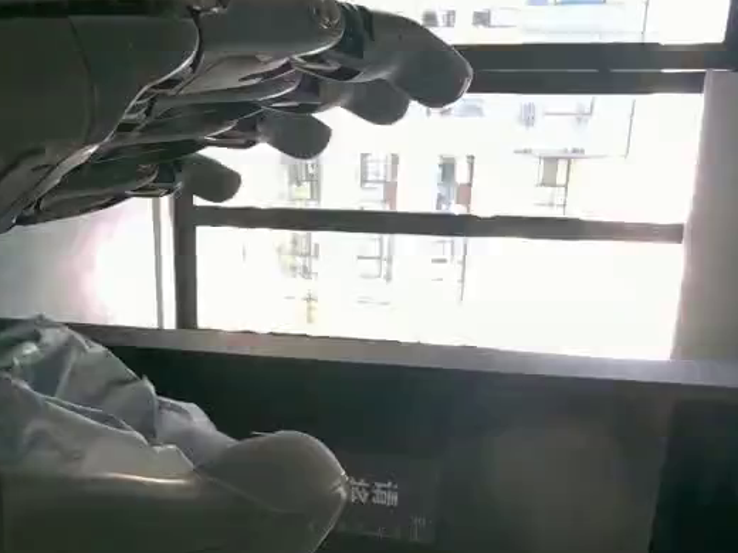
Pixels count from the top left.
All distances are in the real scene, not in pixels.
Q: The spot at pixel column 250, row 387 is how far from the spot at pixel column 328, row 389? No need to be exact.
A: 0.04 m
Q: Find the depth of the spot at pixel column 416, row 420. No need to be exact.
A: 0.29 m
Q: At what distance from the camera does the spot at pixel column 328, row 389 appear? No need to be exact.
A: 0.29 m
